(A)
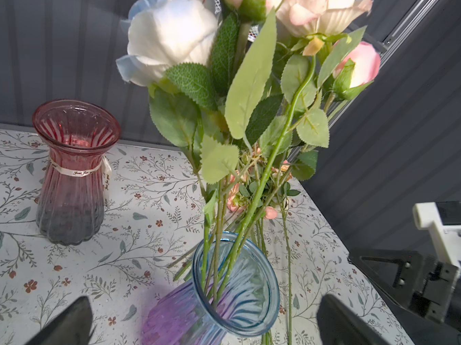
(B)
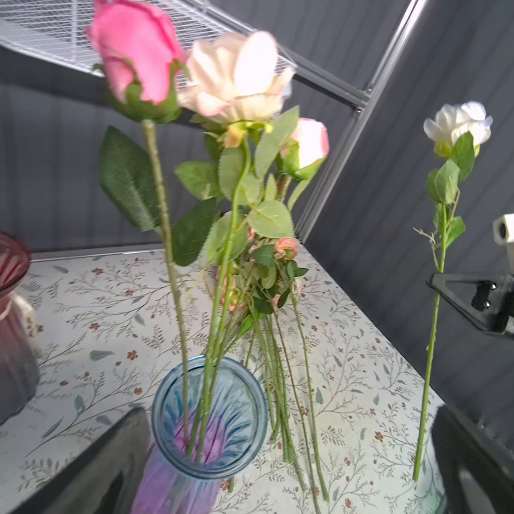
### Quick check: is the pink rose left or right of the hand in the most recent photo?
left

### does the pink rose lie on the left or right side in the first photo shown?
right

